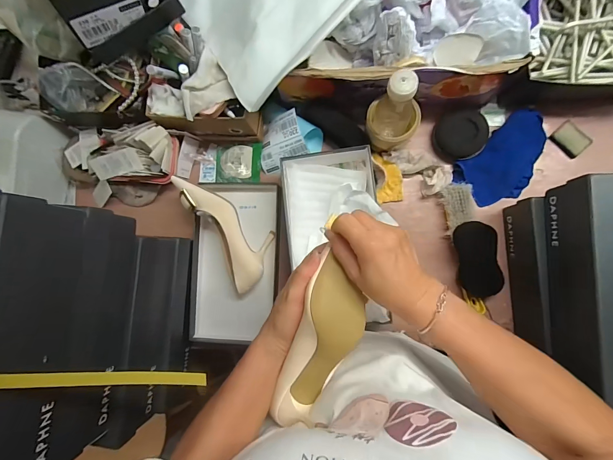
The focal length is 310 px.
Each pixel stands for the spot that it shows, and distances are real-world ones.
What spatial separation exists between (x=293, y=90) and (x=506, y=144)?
387 millimetres

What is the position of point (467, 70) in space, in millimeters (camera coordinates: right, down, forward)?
(233, -232, 450)

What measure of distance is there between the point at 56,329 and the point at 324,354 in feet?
0.95

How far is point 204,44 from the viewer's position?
0.54m

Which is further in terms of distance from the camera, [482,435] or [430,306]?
[430,306]

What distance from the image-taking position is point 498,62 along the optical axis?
1.526ft

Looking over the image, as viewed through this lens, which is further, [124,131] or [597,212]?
[124,131]

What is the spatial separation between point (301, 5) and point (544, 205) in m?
0.47

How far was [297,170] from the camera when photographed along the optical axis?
564 millimetres

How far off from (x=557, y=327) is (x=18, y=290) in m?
0.66

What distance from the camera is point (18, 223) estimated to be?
28.5 cm

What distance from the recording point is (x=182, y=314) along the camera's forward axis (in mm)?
565

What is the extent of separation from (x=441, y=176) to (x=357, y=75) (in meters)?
0.23

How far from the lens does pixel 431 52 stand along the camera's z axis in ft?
1.51

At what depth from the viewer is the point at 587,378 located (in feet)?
1.28

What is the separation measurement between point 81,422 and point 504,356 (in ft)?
1.58

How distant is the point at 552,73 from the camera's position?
513 millimetres

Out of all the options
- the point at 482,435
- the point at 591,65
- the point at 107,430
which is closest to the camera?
the point at 482,435

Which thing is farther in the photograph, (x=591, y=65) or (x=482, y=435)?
(x=591, y=65)

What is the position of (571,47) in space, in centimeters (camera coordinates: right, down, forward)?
(41.7, -28.7, 48.7)

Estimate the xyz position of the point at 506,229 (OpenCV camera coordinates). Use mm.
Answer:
(360, 0, 557)

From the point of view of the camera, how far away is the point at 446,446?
216 millimetres

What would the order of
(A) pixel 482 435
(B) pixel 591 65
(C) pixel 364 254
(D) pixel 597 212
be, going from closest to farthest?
(A) pixel 482 435, (C) pixel 364 254, (D) pixel 597 212, (B) pixel 591 65
